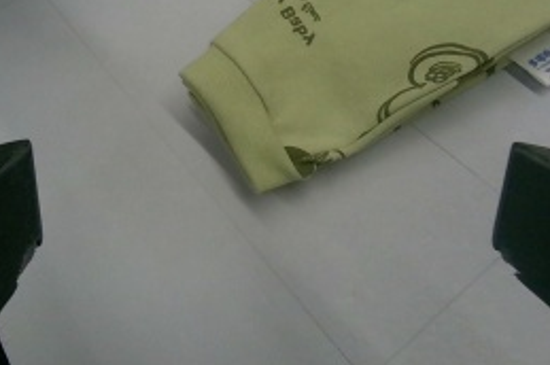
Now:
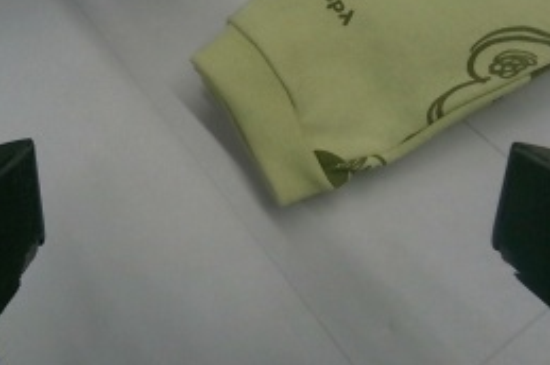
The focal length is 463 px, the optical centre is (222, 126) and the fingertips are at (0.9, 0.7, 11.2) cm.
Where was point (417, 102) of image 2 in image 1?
[369, 106]
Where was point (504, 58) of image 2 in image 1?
[436, 68]
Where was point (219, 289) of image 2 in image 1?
[204, 270]
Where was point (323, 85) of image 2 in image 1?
[291, 93]
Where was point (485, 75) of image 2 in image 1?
[422, 82]
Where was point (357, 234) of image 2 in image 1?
[324, 218]
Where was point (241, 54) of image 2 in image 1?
[222, 68]
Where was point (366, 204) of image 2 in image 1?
[331, 193]
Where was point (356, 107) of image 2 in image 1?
[319, 111]
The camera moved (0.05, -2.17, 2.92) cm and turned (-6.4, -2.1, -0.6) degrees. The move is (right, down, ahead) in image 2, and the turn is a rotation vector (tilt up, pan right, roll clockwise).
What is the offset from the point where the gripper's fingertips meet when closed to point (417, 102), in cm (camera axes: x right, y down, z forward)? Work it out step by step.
Same point in image 1: (369, 106)
Lens distortion: small
With the camera's turn undone = (369, 106) rotated by (6.4, 2.1, 0.6) degrees = (390, 55)
Shift in y = 55 - 102 = -47 px
Pixels from centre = 55 - 126 = -71 px
Depth = (focal length * move down - pixels from centre * move ahead) / shift = (463 * (-2.17) - (-71) * 2.92) / (-47) = (-1004.71 - (-207.32)) / (-47) = -797.39 / (-47) = 17.0 cm
Right of the camera = (x - centre x) * depth / focal length = (417 - 222) * 17.0 / 463 = 7.2 cm
Down from the camera = (y - centre y) * depth / focal length = (102 - 126) * 17.0 / 463 = -0.9 cm
From the fingertips = (right, down, depth) - fingertips = (7.2, -0.9, 17.0) - (0.9, 0.7, 11.2) = (6.3, -1.6, 5.8) cm
If I closed now, would that point be between the fingertips? no
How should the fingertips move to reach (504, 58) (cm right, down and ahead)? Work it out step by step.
Same point in image 1: (436, 68)
Lens distortion: small
With the camera's turn undone = (436, 68) rotated by (6.4, 2.1, 0.6) degrees = (463, 15)
Shift in y = 15 - 58 = -43 px
Pixels from centre = 15 - 126 = -111 px
Depth = (focal length * move down - pixels from centre * move ahead) / shift = (463 * (-2.17) - (-111) * 2.92) / (-43) = (-1004.71 - (-324.12)) / (-43) = -680.59 / (-43) = 15.8 cm
Right of the camera = (x - centre x) * depth / focal length = (504 - 222) * 15.8 / 463 = 9.6 cm
Down from the camera = (y - centre y) * depth / focal length = (58 - 126) * 15.8 / 463 = -2.3 cm
From the fingertips = (right, down, depth) - fingertips = (9.6, -2.3, 15.8) - (0.9, 0.7, 11.2) = (8.7, -3.0, 4.6) cm
If I closed now, would that point be between the fingertips? no
